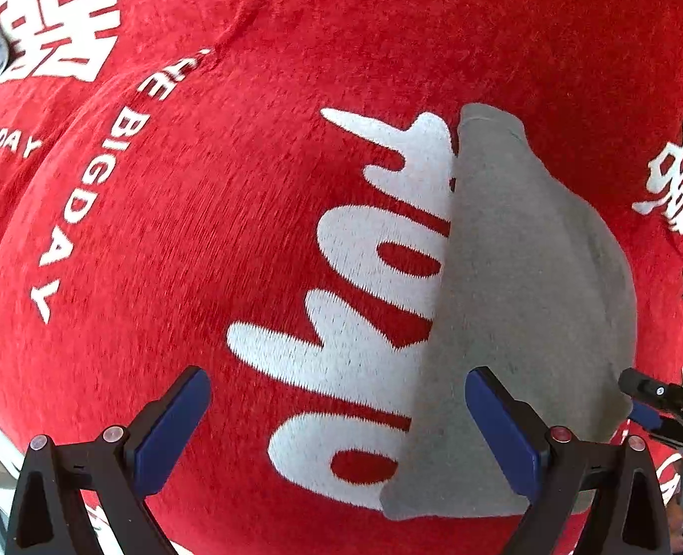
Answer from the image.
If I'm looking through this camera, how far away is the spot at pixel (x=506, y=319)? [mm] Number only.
162

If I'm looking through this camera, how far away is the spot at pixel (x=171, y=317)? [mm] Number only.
172

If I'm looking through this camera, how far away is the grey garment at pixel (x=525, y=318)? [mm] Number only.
164

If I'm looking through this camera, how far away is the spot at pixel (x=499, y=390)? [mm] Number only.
90

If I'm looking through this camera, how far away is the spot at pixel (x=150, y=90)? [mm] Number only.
210

